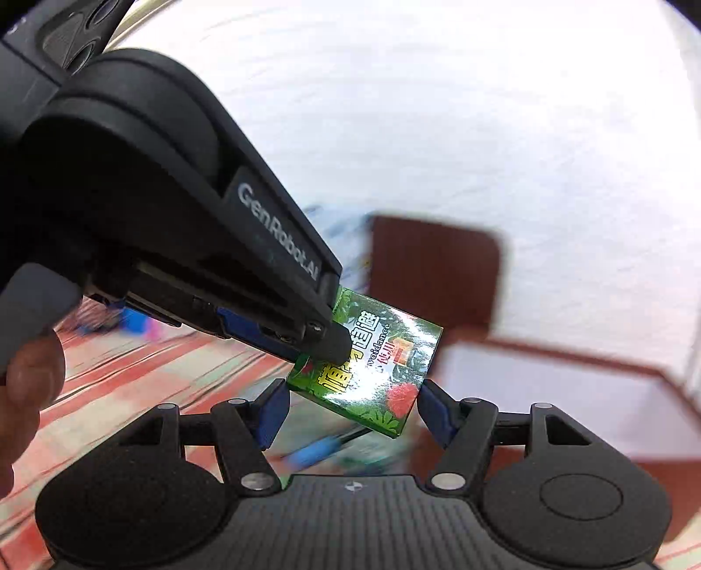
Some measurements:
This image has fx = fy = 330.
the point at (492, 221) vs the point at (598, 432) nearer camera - the point at (598, 432)
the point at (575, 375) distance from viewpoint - 30.2 cm
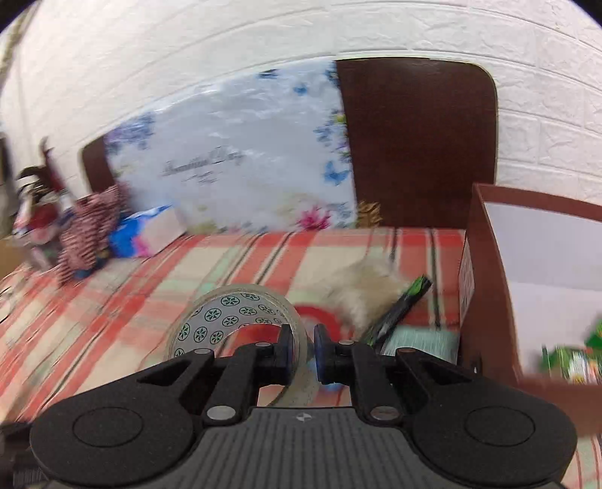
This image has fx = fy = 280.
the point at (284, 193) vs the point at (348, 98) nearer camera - the point at (348, 98)
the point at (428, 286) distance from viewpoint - 25.0 cm
